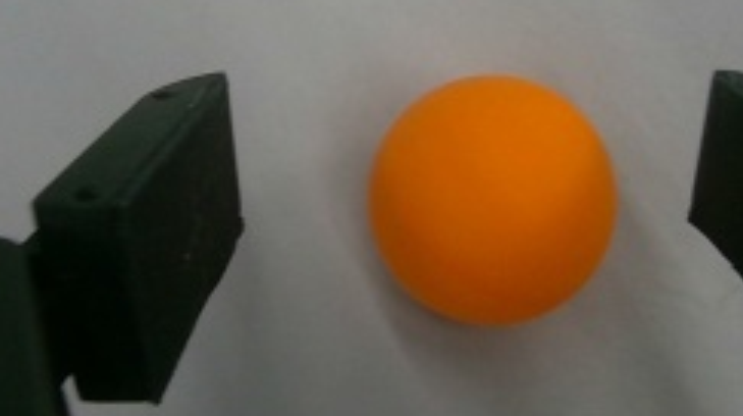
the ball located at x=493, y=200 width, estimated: 0.039 meters.
